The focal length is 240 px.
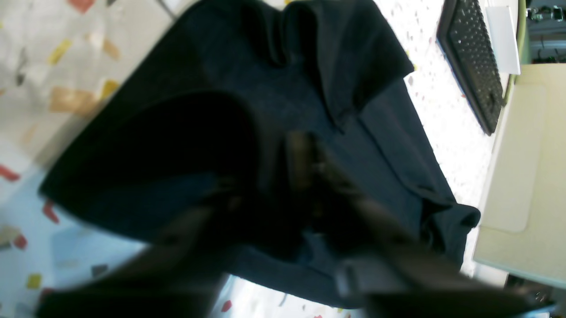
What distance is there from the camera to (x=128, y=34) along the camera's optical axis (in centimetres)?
12.5

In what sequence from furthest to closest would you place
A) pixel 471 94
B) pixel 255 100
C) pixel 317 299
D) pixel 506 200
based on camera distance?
pixel 506 200
pixel 471 94
pixel 317 299
pixel 255 100

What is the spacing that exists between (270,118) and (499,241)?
0.83 metres

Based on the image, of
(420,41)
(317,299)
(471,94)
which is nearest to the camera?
(317,299)

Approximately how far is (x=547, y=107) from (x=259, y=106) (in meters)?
0.99

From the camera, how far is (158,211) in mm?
127

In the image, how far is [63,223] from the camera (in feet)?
0.38

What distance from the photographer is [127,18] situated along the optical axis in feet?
0.41

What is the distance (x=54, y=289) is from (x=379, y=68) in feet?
0.90

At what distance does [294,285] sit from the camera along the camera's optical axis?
0.691ft

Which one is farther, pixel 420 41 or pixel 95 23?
pixel 420 41

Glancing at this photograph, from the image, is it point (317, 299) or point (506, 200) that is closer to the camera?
point (317, 299)

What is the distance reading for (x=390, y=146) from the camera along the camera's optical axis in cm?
30.2

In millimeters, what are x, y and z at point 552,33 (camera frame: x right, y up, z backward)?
(1425, 687, -1252)

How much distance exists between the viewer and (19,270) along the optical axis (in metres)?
0.11

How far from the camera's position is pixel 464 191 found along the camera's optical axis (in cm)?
56.8

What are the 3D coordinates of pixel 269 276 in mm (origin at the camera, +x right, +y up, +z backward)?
(-14, -96, -199)

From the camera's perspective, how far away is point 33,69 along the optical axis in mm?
104

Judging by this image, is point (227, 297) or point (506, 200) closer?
point (227, 297)

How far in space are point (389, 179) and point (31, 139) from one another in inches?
13.06

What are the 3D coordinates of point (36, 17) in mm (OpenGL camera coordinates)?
(-110, 63, -102)

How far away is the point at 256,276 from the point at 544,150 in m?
0.93

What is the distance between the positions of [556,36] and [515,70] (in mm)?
1138
